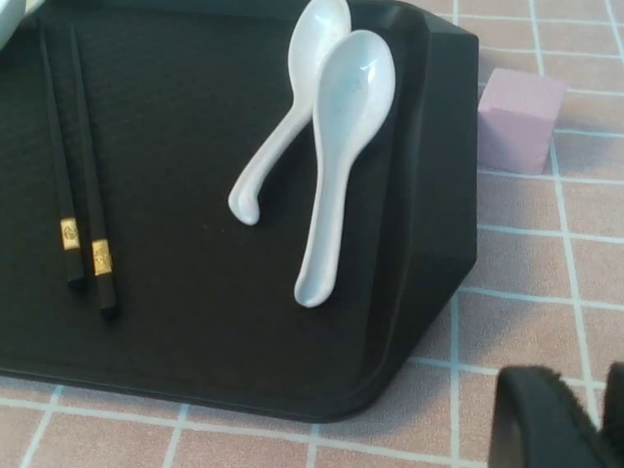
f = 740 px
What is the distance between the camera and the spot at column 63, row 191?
The depth is 0.367 m.

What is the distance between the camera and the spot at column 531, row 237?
The depth is 0.362 m.

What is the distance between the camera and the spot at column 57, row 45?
The depth is 0.468 m.

